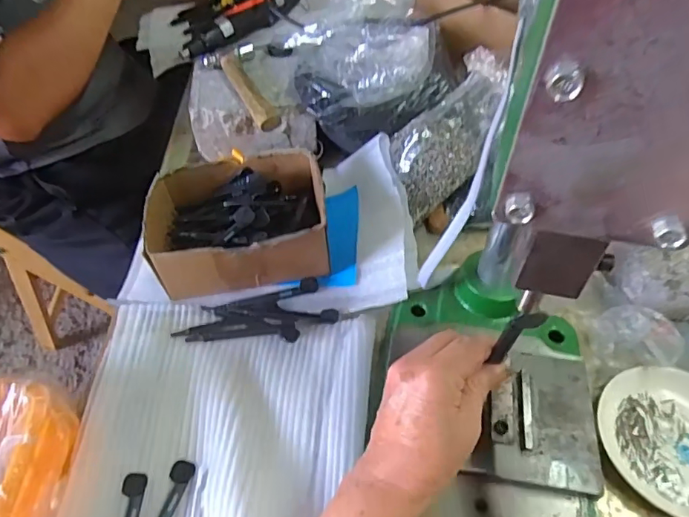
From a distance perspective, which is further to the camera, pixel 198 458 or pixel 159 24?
pixel 159 24

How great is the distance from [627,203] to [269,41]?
492mm

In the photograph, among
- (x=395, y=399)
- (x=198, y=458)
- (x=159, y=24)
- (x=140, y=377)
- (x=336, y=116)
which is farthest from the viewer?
(x=159, y=24)

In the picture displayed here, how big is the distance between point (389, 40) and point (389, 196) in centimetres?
15.2

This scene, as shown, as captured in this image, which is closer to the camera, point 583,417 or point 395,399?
point 395,399

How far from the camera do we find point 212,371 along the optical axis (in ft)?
1.422

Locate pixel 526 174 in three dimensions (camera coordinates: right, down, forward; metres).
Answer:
(0.069, -0.032, 0.192)

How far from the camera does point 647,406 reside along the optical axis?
0.416 m

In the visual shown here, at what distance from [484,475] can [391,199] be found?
0.863ft

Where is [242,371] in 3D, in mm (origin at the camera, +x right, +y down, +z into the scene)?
(-87, 96, 429)

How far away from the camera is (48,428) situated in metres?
0.378

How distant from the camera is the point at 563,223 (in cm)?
20.5

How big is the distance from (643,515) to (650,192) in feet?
0.949

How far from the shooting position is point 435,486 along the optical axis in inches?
11.26

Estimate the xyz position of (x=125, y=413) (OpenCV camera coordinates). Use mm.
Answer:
(-177, 125, 408)

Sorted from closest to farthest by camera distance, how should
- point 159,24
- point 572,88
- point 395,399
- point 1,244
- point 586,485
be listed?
1. point 572,88
2. point 395,399
3. point 586,485
4. point 159,24
5. point 1,244

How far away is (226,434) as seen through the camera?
39.1 centimetres

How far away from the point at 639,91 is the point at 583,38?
26 millimetres

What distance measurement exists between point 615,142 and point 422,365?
0.165 m

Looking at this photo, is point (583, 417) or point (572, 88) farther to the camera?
point (583, 417)

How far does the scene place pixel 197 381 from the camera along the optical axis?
0.429 metres

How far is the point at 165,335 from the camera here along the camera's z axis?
45.8cm

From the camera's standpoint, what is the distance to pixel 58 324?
40.89 inches
